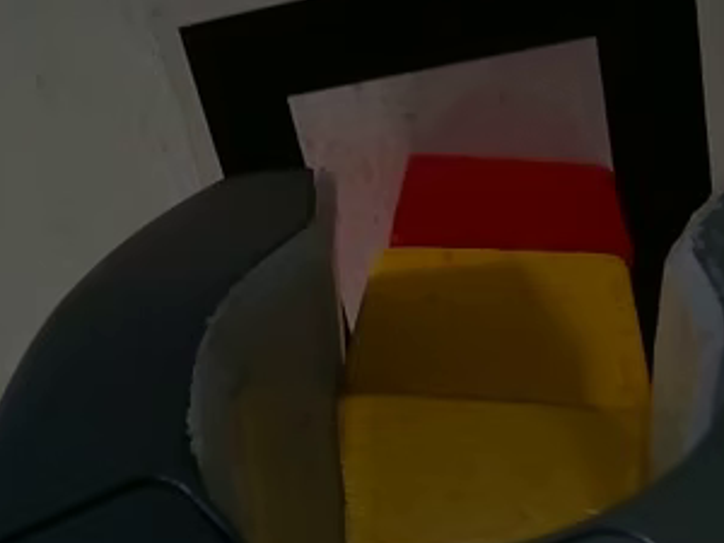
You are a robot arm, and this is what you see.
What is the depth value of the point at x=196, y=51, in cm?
Approximately 18.9 centimetres.
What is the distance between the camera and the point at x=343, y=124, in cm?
Approximately 19.1 centimetres.
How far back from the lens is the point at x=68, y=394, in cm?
Approximately 8.3 centimetres.
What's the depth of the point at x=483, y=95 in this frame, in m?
Approximately 0.185 metres.
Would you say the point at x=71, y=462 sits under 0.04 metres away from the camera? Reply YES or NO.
NO.
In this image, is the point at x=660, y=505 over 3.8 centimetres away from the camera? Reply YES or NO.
YES.
